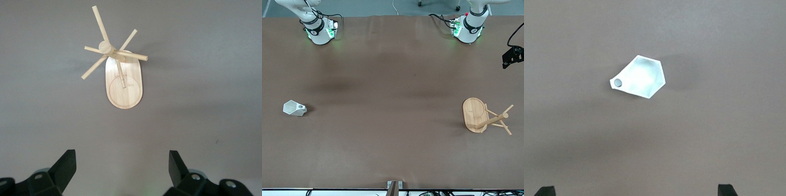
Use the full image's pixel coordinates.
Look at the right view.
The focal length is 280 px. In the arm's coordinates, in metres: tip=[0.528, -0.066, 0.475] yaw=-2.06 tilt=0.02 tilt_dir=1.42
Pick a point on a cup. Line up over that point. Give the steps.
Cup: pixel (639, 78)
Going straight down, the gripper lands at: (651, 94)
Gap right in the image ≈ -0.025 m
Gap up in the image ≈ 0.034 m
Image right, in the arm's axes = (cos(yaw), sin(yaw)) = (cos(-2.06), sin(-2.06)) = (-0.470, -0.883)
Image up, in the arm's axes = (-sin(yaw), cos(yaw)) = (0.883, -0.470)
Move = gap right * image right + gap up * image up = -0.025 * (-0.470, -0.883) + 0.034 * (0.883, -0.470) = (0.042, 0.006) m
Goal = tip + move = (0.528, -0.066) + (0.042, 0.006) = (0.570, -0.060) m
Distance to move = sqrt(0.042^2 + 0.006^2) = 0.042 m
Lined up before the move (within 0.02 m)? 0.042 >= 0.02, so no
